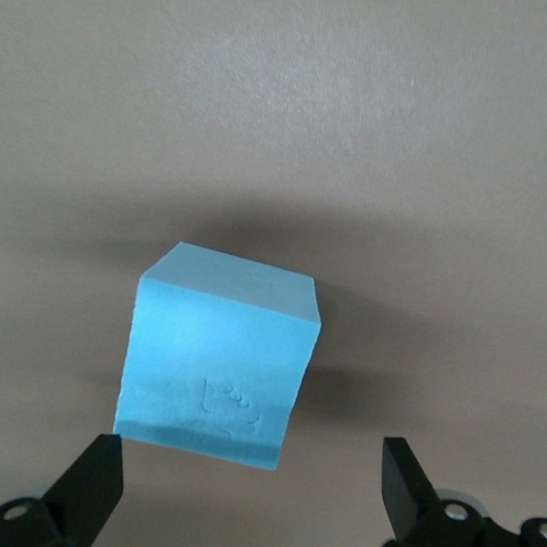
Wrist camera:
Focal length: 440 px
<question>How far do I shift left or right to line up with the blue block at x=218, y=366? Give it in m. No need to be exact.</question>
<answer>Left by 0.01 m.</answer>
